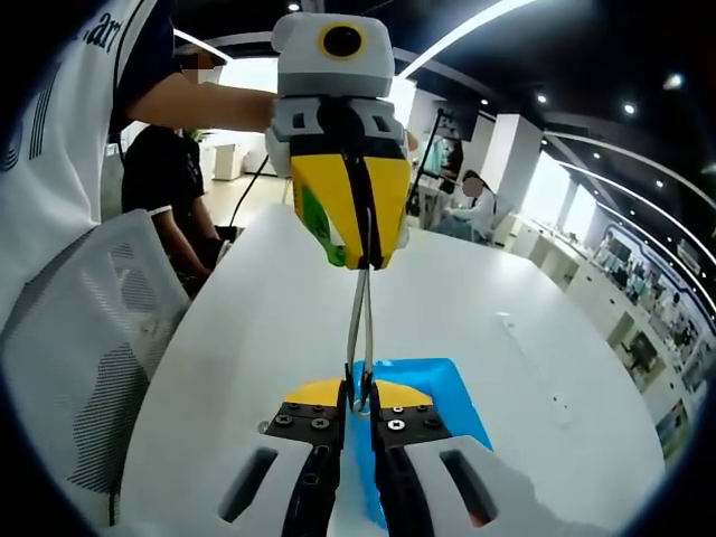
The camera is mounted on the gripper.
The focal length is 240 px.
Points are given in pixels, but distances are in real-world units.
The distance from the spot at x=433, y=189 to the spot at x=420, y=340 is 2.1 m.
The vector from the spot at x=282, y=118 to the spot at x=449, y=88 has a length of 4.6 m.
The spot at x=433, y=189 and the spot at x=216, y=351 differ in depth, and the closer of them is the spot at x=216, y=351.
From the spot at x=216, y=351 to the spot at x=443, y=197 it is 2.5 m.
